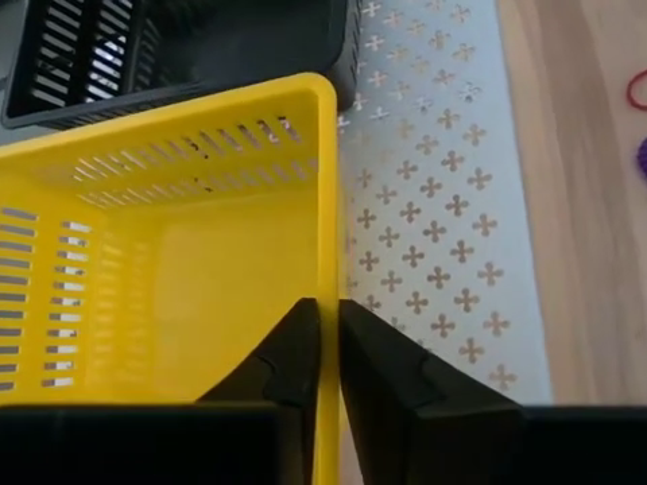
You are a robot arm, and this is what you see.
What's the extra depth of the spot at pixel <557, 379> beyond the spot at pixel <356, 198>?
8.5cm
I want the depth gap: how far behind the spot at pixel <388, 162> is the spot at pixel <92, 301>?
2.7cm
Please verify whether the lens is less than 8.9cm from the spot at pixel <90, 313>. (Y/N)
N
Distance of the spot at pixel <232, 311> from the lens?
17.5cm
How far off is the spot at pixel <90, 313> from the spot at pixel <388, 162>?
14.5cm
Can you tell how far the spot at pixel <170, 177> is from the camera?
16.7cm
